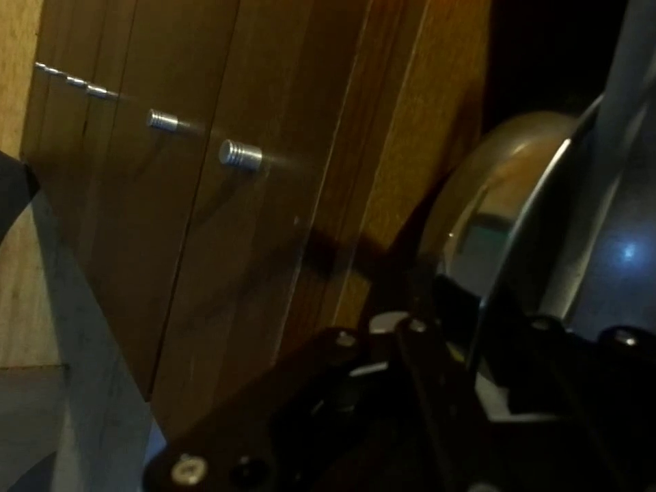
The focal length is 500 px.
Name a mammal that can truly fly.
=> A bat is a mammal that can truly fly.
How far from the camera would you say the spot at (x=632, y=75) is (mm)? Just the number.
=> 112
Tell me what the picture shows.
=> It shows a dim, tilted view of wooden cabinets with knobs, with a dark gripper and a shiny curved object in the foreground.
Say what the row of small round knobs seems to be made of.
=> Shiny silver metal
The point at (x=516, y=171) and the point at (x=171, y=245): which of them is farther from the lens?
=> point at (x=171, y=245)
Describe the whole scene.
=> A row of brown wooden cabinet fronts with small round knobs runs away toward the upper left, and the view is tilted. Dark gripper parts with screws fill the bottom, and a shiny curved object sits at the right. The lighting is dim, with pale floor areas and shadows at the left.
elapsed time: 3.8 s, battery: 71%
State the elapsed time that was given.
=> The elapsed time is 3.8 s.
